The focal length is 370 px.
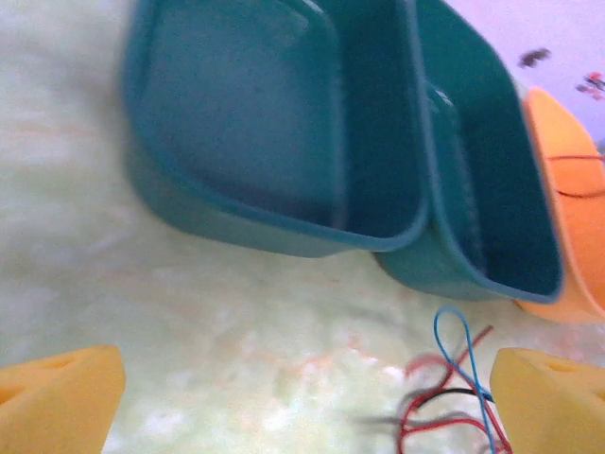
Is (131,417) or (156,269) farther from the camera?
(156,269)

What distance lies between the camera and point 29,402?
6.4 centimetres

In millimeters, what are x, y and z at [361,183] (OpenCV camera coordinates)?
(39, -29, 249)

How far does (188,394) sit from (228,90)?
0.173m

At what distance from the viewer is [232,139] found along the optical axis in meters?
0.221

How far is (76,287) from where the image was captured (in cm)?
15.6

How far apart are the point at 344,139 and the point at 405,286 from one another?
116 millimetres

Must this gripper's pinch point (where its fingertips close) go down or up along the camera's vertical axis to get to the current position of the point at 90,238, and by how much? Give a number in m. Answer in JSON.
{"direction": "up", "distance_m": 0.024}

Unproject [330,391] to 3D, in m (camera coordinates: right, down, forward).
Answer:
(0.016, 0.093, 0.210)

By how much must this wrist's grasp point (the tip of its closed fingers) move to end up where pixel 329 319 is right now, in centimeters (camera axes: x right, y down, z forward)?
(1.5, 2.6, 13.0)

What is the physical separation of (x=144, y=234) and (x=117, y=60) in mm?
98

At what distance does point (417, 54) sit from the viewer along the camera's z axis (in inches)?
9.65

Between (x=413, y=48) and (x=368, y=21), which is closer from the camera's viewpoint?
(x=413, y=48)

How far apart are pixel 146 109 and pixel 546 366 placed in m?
0.199

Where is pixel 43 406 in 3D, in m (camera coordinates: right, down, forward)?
(-0.047, 0.033, 0.067)

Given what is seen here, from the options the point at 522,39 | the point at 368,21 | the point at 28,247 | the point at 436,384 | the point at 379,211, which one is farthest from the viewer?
the point at 522,39

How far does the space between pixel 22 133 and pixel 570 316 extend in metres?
0.420

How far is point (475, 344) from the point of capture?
11.82 inches

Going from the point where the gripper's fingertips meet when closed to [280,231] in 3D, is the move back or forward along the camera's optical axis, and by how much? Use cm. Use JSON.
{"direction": "forward", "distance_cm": 5.6}

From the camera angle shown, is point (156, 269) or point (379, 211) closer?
point (156, 269)

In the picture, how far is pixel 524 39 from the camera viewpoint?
545 mm

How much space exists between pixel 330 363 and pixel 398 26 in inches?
9.05

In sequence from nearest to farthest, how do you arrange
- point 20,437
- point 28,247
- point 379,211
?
point 20,437
point 28,247
point 379,211

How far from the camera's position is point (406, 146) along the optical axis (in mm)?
226

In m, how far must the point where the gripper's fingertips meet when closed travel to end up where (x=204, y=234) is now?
0.101

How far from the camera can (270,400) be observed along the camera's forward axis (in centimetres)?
18.9

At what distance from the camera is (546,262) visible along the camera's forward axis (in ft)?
0.950
